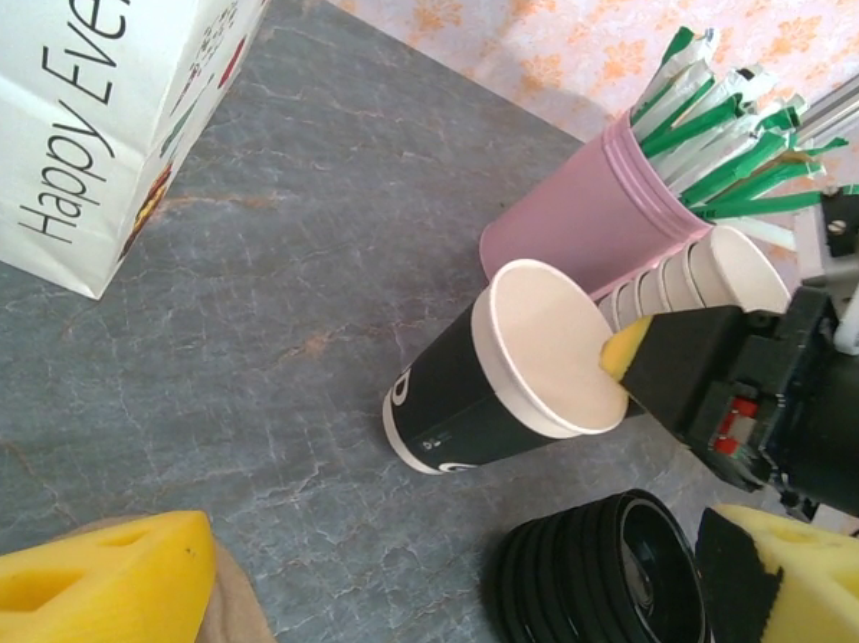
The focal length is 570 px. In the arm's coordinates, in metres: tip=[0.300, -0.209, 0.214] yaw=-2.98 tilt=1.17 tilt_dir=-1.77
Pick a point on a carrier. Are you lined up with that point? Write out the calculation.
Carrier: at (236, 629)
Where the gripper would land if lowered vertically: (141, 631)
Gap right in the picture ≈ 0.013 m
Gap up in the picture ≈ -0.004 m
Picture right, in the arm's axes = (cos(yaw), sin(yaw)) = (cos(-2.98), sin(-2.98)) = (-0.987, -0.161)
Picture up, in the arm's axes = (-sin(yaw), cos(yaw)) = (0.161, -0.987)
Move = gap right × picture right + gap up × picture up = 0.013 × (-0.987, -0.161) + (-0.004) × (0.161, -0.987) = (-0.013, 0.002) m
Goal = tip + move = (0.300, -0.209) + (-0.013, 0.002) = (0.287, -0.207) m
Length of the move = √((-0.013)² + 0.002²) = 0.013 m
Lined up (within 0.02 m)? 0.013 < 0.02, so yes
